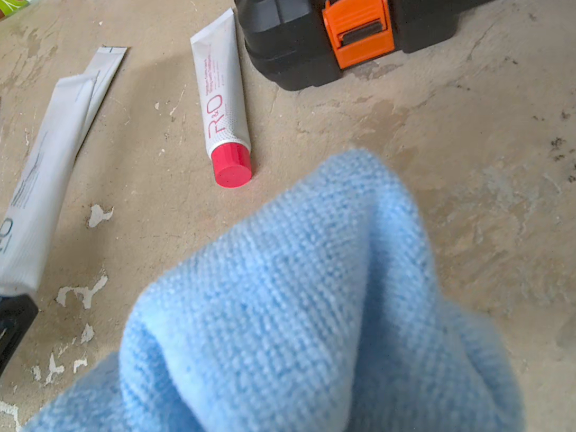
the depth at the toothpaste tube at (x=213, y=44) (centimetres)? A rough figure will do. -> 31 cm.
the depth at the blue cloth at (x=298, y=371) (centimetres)? A rough figure will do. -> 6 cm.
teleop here, will the toothpaste tube at (x=213, y=44) fit between the pads at 7 cm open? (yes/no) -> Yes.
